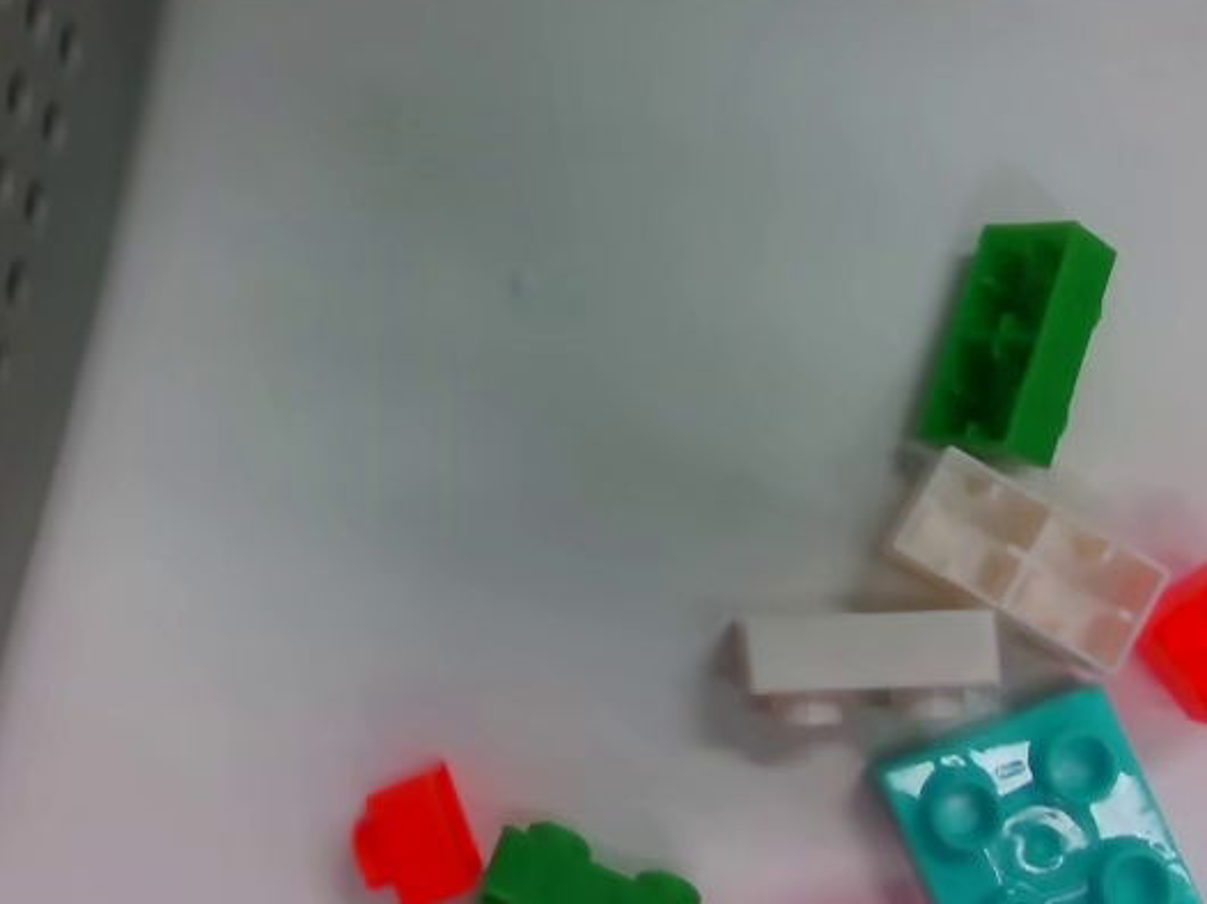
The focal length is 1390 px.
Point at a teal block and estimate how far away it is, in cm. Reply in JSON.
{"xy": [1029, 813], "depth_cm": 18.0}
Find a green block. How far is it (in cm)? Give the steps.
Location: (1017, 345)
Endpoints: (978, 454), (1049, 224)
Apparent size = sqrt((1049 - 978)^2 + (454 - 224)^2) = 241 px
True size ≈ 3.2 cm
Depth = focal length * true size / apparent size = 1390 * 3.2 / 241 = 18.5 cm
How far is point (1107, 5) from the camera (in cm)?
20.1
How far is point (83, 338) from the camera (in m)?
0.195
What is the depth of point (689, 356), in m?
0.200
